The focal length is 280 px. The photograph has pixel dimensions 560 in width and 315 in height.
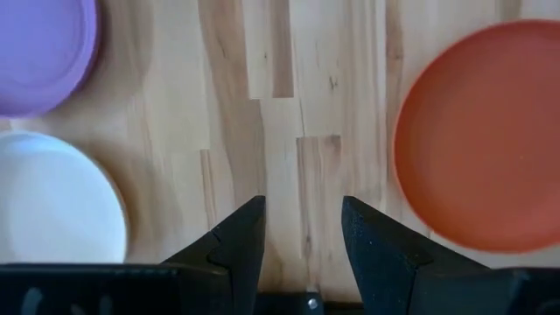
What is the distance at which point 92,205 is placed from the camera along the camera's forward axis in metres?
0.308

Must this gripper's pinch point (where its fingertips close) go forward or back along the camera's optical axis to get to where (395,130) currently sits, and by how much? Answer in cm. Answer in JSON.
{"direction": "forward", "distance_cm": 13.4}

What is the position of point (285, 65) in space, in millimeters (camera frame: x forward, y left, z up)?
(273, -4, 92)

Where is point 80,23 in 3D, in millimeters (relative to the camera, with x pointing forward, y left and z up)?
(279, 200, 136)

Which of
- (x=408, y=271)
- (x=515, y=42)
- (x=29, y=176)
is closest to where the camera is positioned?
(x=408, y=271)

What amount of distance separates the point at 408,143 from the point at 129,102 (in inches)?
10.99

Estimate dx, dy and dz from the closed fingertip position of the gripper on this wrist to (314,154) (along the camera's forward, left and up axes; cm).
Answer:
(17.4, -2.3, 2.5)

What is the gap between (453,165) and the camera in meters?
0.265

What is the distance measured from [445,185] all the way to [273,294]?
207mm

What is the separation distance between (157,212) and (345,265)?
0.211 m

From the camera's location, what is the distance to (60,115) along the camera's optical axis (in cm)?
30.1

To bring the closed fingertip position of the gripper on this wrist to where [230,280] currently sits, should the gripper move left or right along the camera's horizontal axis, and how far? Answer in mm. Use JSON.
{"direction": "left", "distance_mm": 20}

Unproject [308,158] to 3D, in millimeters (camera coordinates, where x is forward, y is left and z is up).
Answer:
(285, -27, 1)

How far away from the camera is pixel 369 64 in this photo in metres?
0.267

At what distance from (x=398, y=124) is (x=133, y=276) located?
0.245 meters

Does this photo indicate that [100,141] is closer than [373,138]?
No

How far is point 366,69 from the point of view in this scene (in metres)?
0.268

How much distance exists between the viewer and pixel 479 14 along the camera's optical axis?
252 millimetres

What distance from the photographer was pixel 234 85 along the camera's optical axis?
28.0 centimetres

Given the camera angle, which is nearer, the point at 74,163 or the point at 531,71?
the point at 531,71

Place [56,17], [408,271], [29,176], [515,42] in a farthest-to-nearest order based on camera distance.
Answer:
[29,176] > [56,17] > [515,42] > [408,271]

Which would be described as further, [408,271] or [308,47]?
[308,47]

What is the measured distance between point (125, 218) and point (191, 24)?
20.2 cm

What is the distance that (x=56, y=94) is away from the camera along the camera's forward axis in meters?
0.279

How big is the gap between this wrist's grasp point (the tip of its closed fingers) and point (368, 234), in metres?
0.033

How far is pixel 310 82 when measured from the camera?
0.274 metres

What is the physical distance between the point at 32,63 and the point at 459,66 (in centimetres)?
41.4
